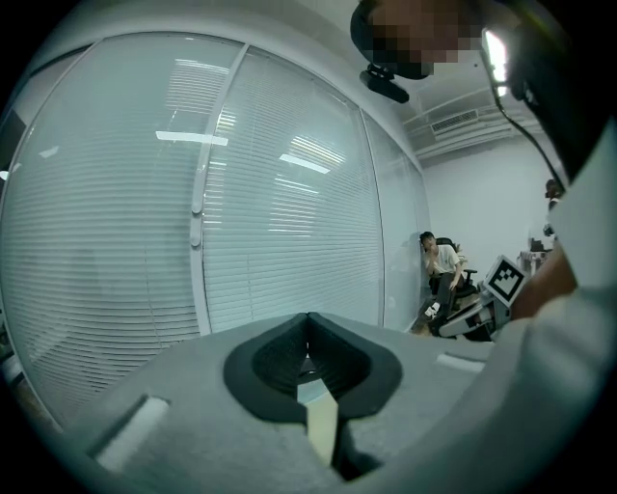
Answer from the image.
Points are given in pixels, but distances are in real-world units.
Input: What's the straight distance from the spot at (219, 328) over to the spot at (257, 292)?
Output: That's roughly 7.4 in.
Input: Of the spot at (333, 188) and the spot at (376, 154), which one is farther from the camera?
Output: The spot at (376, 154) is the farther one.
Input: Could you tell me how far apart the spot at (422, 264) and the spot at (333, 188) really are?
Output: The distance is about 72.9 in.
